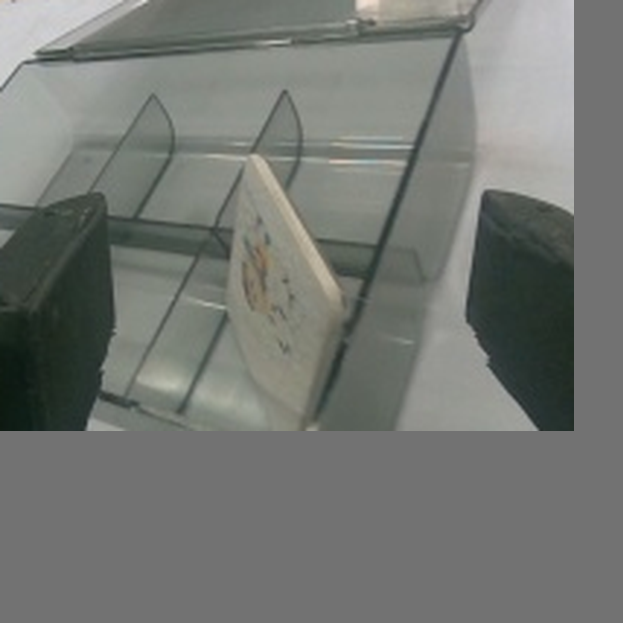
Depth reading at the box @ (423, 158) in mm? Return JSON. {"answer_mm": 155}
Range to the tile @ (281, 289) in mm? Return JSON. {"answer_mm": 145}
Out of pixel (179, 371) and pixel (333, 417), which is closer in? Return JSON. {"answer": "pixel (333, 417)"}
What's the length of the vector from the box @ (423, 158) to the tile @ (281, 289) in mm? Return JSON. {"answer_mm": 47}
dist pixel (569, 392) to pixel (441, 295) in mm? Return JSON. {"answer_mm": 100}
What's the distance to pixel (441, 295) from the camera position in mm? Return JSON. {"answer_mm": 178}
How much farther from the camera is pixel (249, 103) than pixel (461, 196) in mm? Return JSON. {"answer_mm": 35}
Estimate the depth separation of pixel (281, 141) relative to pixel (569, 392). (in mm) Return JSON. {"answer_mm": 137}
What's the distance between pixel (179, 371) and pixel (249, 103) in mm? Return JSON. {"answer_mm": 99}
